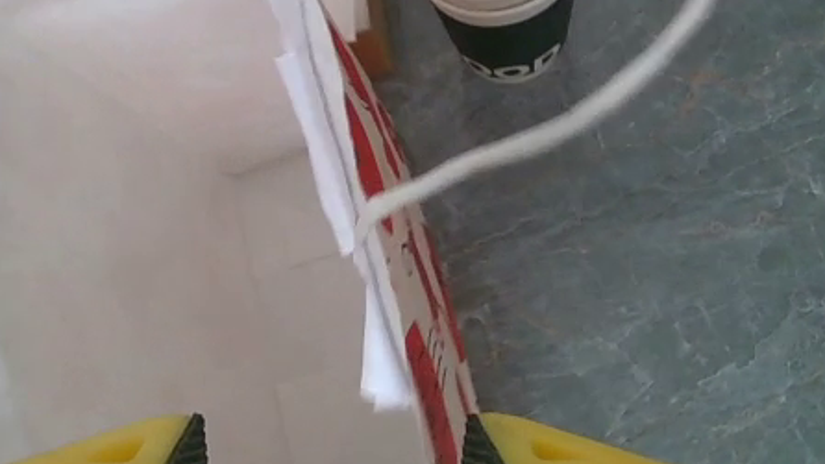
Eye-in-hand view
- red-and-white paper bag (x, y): column 86, row 146
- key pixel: Key not visible
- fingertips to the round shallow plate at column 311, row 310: Not in the image
